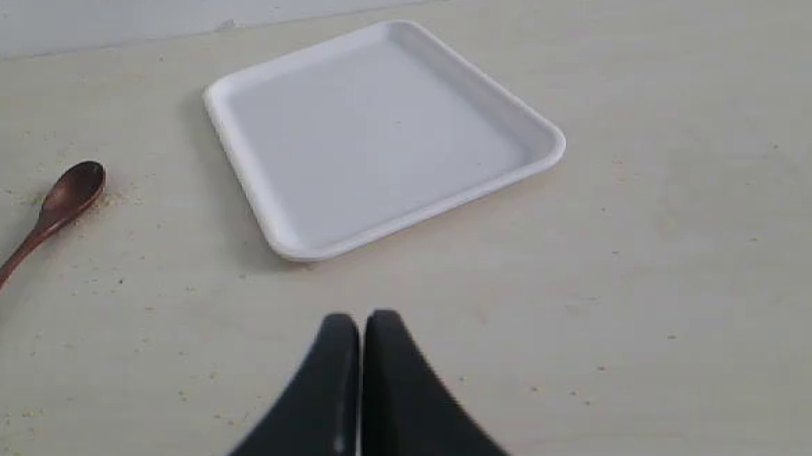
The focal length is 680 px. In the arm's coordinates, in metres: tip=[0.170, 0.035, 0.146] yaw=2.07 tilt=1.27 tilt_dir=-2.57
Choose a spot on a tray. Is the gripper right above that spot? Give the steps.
Tray: at (381, 132)
Going straight down, the gripper lands: below the image
Error right in the image: about -0.021 m
Error up in the image: about 0.328 m
Image right, in the arm's axes = (cos(yaw), sin(yaw)) = (cos(2.07), sin(2.07)) = (-0.479, 0.878)
Image up, in the arm's axes = (-sin(yaw), cos(yaw)) = (-0.878, -0.479)
Move = error right * image right + error up * image up = -0.021 * (-0.479, 0.878) + 0.328 * (-0.878, -0.479) = (-0.278, -0.176) m
New position = tip + move = (0.170, 0.035) + (-0.278, -0.176) = (-0.108, -0.141) m
Length of the move = sqrt((-0.278)^2 + (-0.176)^2) = 0.329 m
Lined up (within 0.02 m)? 0.329 >= 0.02, so no
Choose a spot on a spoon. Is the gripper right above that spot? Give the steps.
Spoon: at (9, 270)
Going straight down, the gripper lands: below the image
Error right in the image: about -0.249 m
Error up in the image: about 0.220 m
Image right, in the arm's axes = (cos(yaw), sin(yaw)) = (cos(2.07), sin(2.07)) = (-0.479, 0.878)
Image up, in the arm's axes = (-sin(yaw), cos(yaw)) = (-0.878, -0.479)
Move = error right * image right + error up * image up = -0.249 * (-0.479, 0.878) + 0.220 * (-0.878, -0.479) = (-0.074, -0.324) m
New position = tip + move = (0.170, 0.035) + (-0.074, -0.324) = (0.096, -0.289) m
Length of the move = sqrt((-0.074)^2 + (-0.324)^2) = 0.332 m
Lined up (within 0.02 m)? 0.332 >= 0.02, so no
